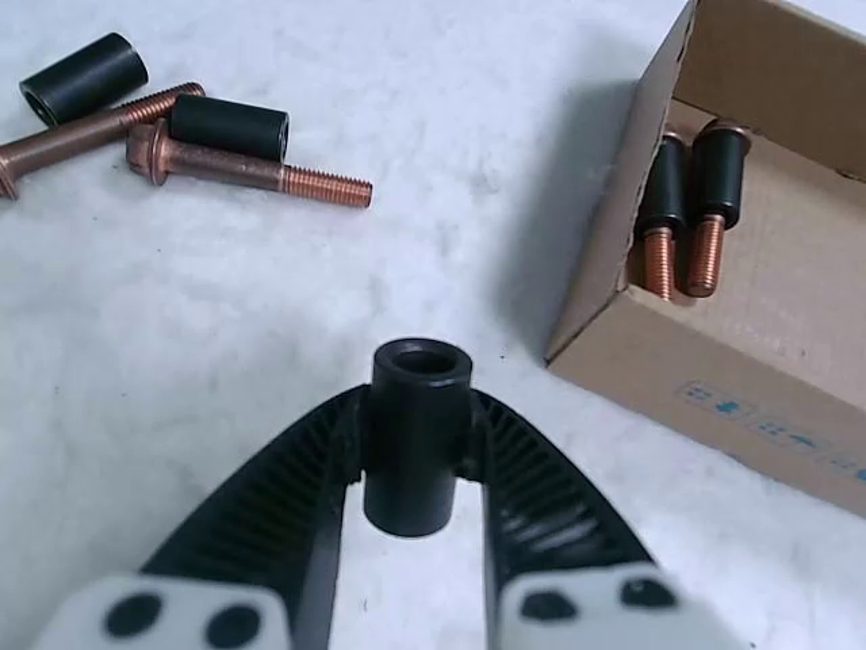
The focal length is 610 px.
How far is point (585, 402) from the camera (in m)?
0.187
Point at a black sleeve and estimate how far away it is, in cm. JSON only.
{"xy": [417, 386], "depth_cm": 11.4}
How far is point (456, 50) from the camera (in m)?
0.254
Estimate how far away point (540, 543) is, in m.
0.087
